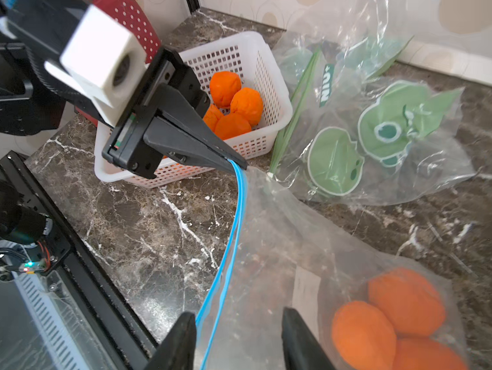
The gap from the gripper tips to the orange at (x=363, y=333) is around 0.23 metres.
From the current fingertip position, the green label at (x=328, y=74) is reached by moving 0.15 metres to the right, 0.09 metres up and 0.36 metres forward.
